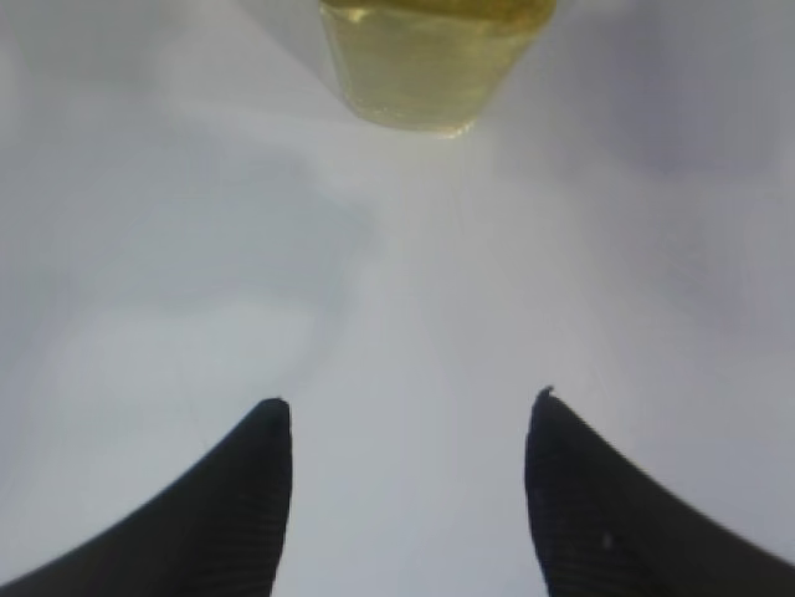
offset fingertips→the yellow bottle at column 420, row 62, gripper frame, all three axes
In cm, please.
Head 0 centimetres right, 7 centimetres up and 7 centimetres forward.

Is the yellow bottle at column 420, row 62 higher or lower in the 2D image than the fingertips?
The yellow bottle at column 420, row 62 is higher in the 2D image.

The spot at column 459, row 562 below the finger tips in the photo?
Yes.

